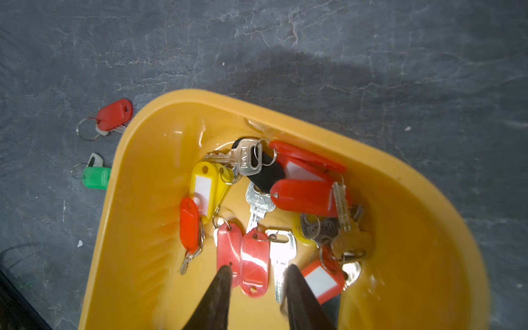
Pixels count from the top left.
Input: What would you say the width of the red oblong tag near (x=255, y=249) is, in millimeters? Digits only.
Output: 21
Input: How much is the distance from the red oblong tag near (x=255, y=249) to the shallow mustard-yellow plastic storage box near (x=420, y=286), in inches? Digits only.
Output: 3.7
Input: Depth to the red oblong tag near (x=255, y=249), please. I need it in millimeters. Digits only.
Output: 137
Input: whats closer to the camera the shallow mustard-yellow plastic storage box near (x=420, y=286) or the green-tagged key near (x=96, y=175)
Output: shallow mustard-yellow plastic storage box
